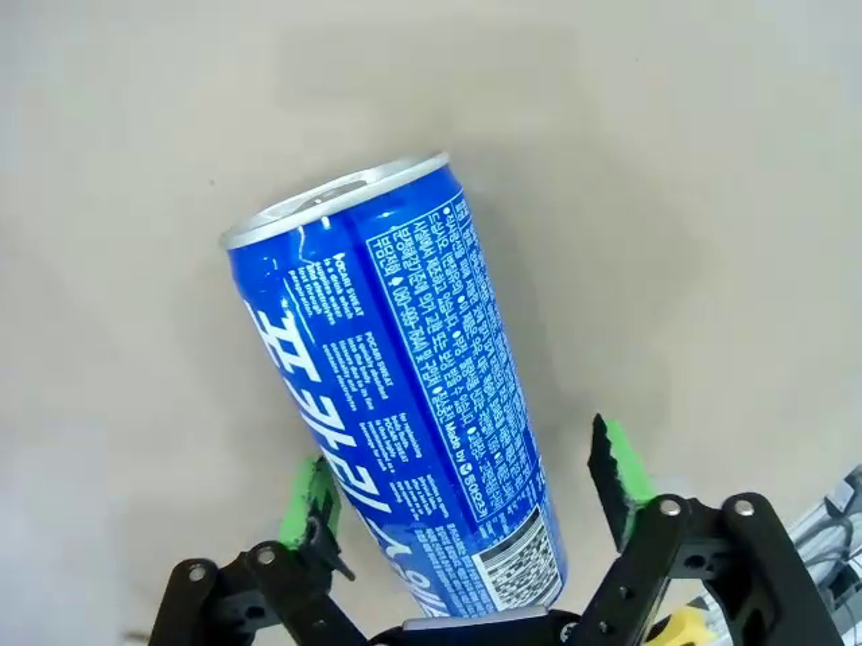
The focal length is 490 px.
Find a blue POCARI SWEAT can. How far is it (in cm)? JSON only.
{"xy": [360, 275], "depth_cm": 8.2}
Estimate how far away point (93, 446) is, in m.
0.147
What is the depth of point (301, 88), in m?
0.111
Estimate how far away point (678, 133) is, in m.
0.122
